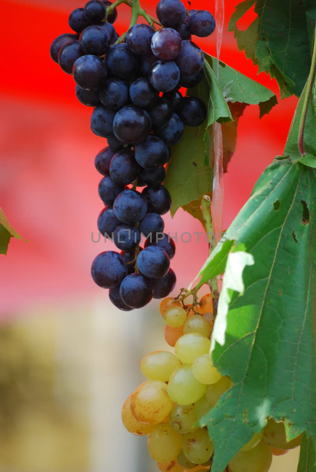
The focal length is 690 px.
Can you tell how far the serrated grape leaf at (x=190, y=161) is from the camera?
A: 383mm B: 270mm
=> A
Does a 40mm opening suffice to grasp the yellow grape at (x=151, y=402) across its width?
A: No B: Yes
=> B
What's the distance from my viewpoint to the yellow grape at (x=151, y=402)?
A: 335mm B: 153mm
=> A
